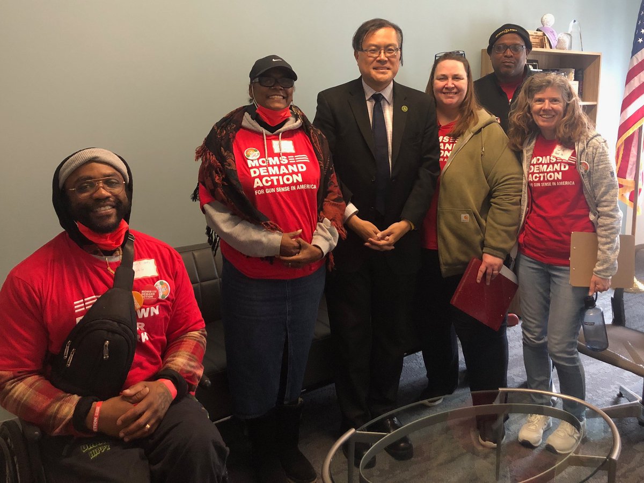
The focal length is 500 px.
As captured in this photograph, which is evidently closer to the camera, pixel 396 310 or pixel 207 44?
pixel 396 310

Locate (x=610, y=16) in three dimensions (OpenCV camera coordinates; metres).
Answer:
(2.46, -1.91, 4.25)

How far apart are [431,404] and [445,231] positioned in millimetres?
664

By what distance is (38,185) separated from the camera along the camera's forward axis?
2.19m

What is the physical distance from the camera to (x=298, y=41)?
2756mm

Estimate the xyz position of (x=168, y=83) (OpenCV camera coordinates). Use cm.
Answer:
(-74, -77, 243)

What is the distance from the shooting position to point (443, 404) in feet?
5.82

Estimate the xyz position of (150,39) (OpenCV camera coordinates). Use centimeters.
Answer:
(-80, -94, 233)

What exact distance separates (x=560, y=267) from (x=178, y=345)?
1.41 metres

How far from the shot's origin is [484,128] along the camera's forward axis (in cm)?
197

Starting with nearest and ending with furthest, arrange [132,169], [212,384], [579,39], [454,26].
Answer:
[212,384] < [132,169] < [454,26] < [579,39]

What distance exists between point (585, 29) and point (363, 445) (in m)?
4.07

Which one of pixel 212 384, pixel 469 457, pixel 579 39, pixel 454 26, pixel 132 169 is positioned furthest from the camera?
pixel 579 39

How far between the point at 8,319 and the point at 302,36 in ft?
7.02

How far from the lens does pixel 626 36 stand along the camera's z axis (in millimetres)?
4402

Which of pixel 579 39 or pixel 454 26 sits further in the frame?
pixel 579 39

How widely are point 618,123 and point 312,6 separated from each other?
3.20 m

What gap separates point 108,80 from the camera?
228 centimetres

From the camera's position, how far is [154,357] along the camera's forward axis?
144 centimetres

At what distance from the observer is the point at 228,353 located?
69.1 inches

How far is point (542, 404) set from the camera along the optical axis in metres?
1.72

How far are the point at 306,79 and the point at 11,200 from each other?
1605mm

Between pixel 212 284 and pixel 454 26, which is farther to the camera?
pixel 454 26
